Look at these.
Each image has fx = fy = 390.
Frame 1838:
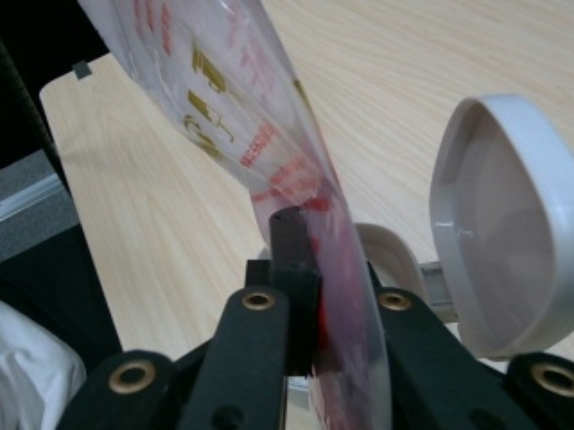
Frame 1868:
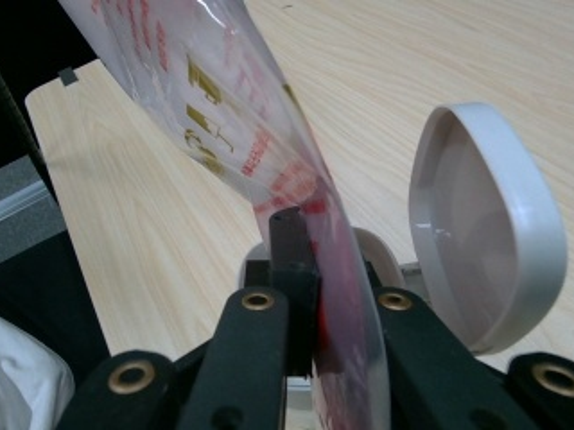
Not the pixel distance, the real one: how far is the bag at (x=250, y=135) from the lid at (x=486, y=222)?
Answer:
~2.9 in
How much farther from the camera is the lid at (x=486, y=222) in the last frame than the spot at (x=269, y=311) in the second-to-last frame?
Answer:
1.8 in
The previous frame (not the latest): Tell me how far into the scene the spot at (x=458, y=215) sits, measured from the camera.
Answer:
~6.1 in
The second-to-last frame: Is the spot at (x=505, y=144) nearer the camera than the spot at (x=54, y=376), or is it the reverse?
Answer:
the spot at (x=505, y=144)
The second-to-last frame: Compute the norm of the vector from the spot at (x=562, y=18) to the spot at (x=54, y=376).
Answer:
~23.8 in
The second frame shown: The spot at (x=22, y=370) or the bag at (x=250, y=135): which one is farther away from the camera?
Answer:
the spot at (x=22, y=370)
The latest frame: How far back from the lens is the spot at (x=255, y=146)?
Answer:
~4.3 in
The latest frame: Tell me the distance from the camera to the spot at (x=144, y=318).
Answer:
~11.6 in
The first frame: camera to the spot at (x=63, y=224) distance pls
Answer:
~47.6 in
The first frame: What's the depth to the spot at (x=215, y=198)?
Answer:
~13.8 in
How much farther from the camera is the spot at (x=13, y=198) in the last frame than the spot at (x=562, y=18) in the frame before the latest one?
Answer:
34.6 in
